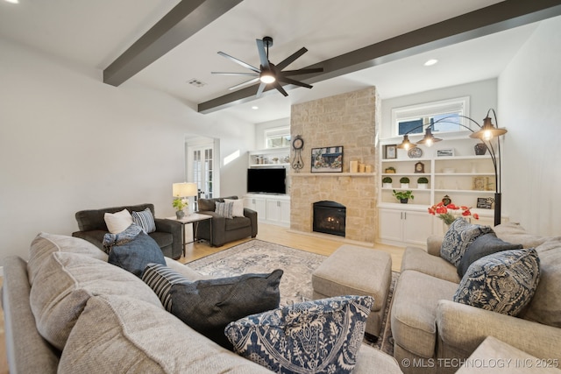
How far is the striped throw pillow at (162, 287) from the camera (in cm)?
102.1
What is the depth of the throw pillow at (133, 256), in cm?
130.1
